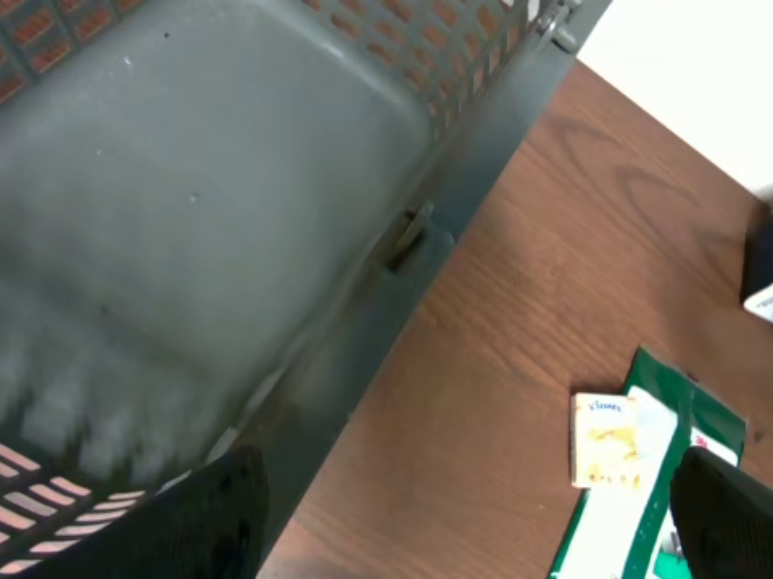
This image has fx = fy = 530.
[INFO] the package located at (620, 544) side relative to gripper (left/right): right
[INFO] the package located at (620, 544) ahead of fingertips along the approach axis: 21.8 centimeters
[INFO] the package located at (620, 544) above/below tool axis (wrist cam): 29.9 centimeters down
